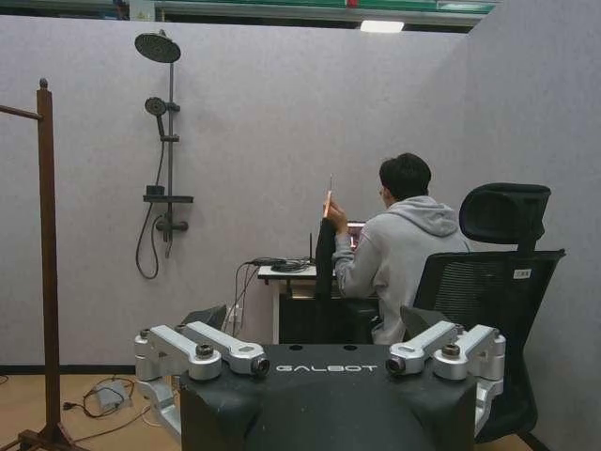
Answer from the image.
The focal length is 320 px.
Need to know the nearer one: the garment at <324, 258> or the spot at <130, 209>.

The garment at <324, 258>

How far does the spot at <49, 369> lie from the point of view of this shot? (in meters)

1.292 meters

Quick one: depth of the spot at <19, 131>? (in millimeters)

1874 millimeters

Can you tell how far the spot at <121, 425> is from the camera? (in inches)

58.8 inches

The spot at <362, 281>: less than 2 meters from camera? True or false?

True

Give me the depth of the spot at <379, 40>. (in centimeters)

200.1 centimeters

